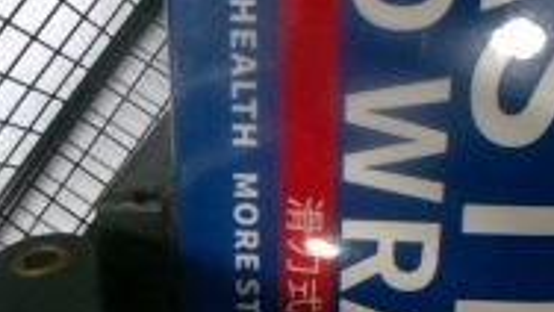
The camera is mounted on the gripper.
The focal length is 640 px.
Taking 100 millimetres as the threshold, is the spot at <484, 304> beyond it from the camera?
No
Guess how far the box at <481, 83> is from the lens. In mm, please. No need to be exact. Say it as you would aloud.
Fifty-one millimetres
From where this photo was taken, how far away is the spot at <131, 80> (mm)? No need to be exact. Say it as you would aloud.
Two hundred nine millimetres
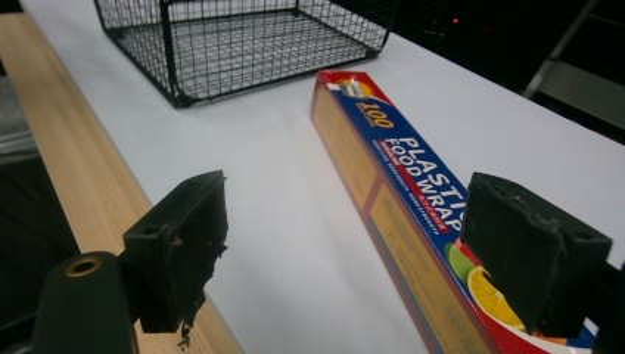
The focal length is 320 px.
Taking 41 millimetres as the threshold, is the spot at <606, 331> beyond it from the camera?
Yes
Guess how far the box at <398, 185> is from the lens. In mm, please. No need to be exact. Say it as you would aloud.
Two hundred two millimetres
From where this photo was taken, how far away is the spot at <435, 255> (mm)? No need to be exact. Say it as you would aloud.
One hundred seventy millimetres
